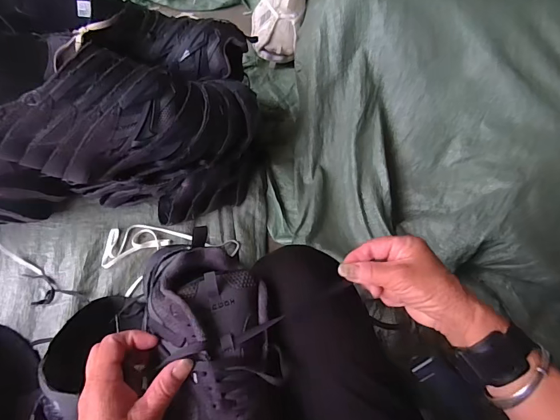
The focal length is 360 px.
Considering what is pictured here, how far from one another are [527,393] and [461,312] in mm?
75

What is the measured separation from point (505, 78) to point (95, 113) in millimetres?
838

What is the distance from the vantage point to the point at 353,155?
81.0cm

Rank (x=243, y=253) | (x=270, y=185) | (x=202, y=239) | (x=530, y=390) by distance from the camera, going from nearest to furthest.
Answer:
1. (x=530, y=390)
2. (x=202, y=239)
3. (x=243, y=253)
4. (x=270, y=185)

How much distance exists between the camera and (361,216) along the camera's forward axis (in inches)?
30.78

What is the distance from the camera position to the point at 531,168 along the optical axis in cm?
79.2

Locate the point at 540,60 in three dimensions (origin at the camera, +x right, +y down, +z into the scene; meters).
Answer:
(0.582, -0.336, 0.819)

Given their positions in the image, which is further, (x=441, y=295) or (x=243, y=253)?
(x=243, y=253)

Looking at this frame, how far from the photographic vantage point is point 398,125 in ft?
2.85

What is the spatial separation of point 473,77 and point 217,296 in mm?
784

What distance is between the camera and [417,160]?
865 mm

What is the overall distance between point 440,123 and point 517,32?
26.2cm

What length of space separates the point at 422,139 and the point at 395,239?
564 millimetres

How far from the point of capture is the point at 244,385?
0.34 m

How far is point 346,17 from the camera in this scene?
31.58 inches

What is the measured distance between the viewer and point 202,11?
1.11 m

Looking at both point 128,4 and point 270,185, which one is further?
point 270,185

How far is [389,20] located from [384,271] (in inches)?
26.32

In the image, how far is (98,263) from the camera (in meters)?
0.74

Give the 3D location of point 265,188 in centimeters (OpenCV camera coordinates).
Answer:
(-3.6, -5.3, 85.7)

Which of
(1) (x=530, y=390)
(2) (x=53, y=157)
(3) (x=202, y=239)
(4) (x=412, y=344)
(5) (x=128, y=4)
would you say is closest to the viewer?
(1) (x=530, y=390)

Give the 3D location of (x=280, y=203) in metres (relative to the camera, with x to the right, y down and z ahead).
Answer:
(-0.001, -0.018, 0.862)
